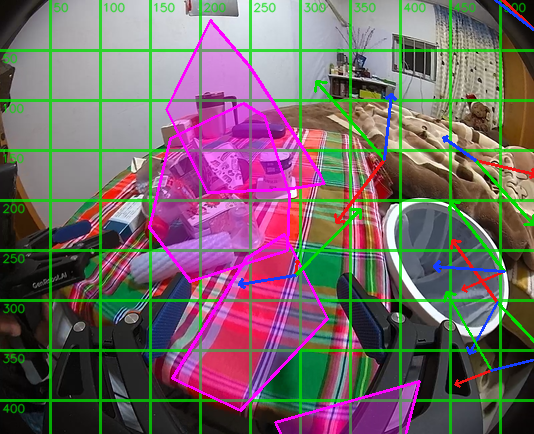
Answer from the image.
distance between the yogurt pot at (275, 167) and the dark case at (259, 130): 29.4 centimetres.
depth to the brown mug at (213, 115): 51.8 centimetres.
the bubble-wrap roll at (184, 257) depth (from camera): 19.3 centimetres.
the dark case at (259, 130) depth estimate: 51.1 centimetres.
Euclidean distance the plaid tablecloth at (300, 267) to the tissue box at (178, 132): 50.6 centimetres.
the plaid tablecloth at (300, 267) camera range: 20.6 centimetres.
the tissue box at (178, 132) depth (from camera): 50.9 centimetres.
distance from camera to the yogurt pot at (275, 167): 27.2 centimetres.
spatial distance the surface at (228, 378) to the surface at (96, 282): 20.6 centimetres.
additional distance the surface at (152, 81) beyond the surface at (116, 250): 56.7 centimetres.
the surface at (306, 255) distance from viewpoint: 21.7 centimetres.
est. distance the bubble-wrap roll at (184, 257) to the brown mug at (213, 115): 47.1 centimetres.
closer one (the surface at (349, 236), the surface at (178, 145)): The surface at (349, 236).
